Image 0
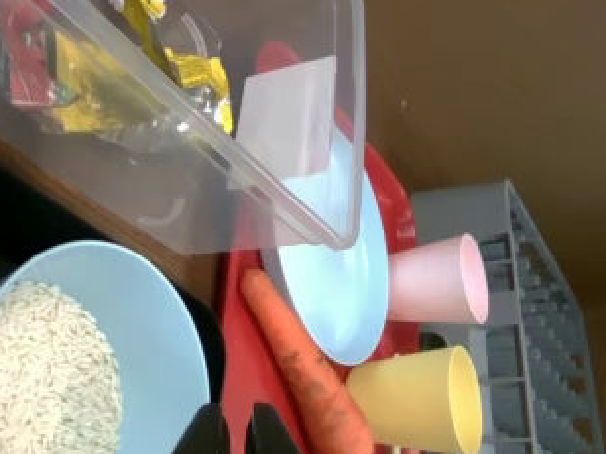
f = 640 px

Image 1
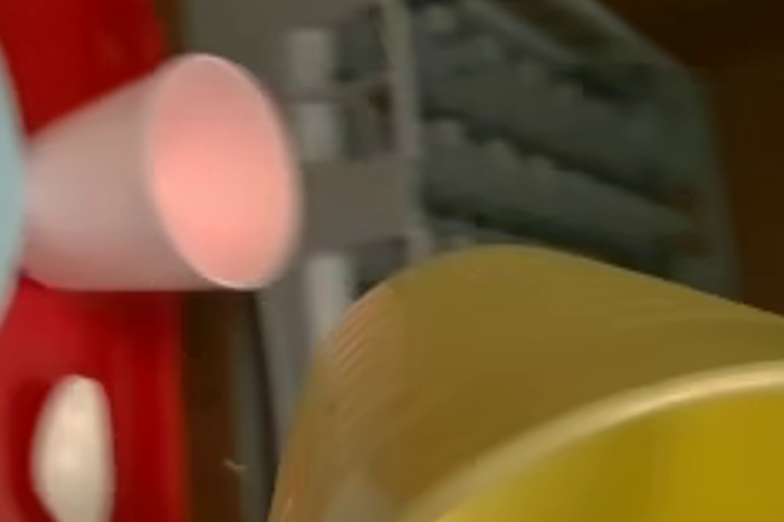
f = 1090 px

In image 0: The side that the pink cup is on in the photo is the right.
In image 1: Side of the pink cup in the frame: left.
